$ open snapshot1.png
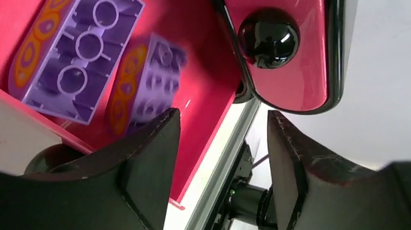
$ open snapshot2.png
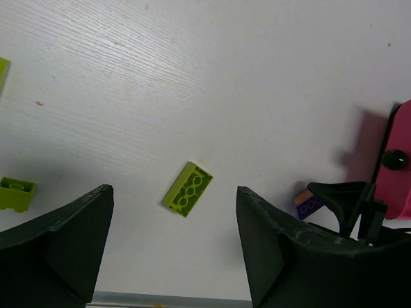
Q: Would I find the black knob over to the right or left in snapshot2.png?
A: right
